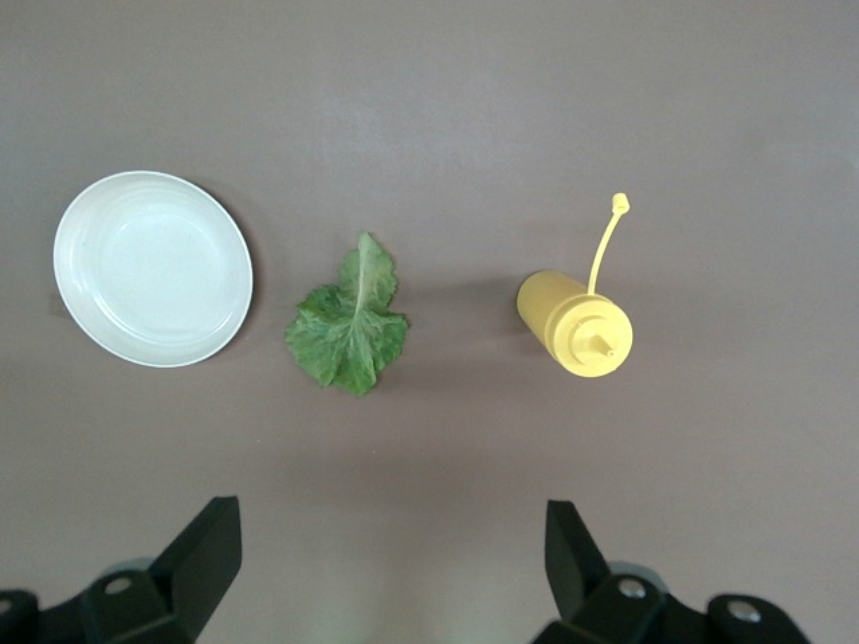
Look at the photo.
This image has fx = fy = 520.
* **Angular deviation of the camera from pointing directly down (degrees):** 13
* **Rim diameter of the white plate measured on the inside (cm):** 18.5
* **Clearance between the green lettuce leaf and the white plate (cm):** 4.4
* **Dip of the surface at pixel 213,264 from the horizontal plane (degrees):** 3
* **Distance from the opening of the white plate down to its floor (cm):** 1.8
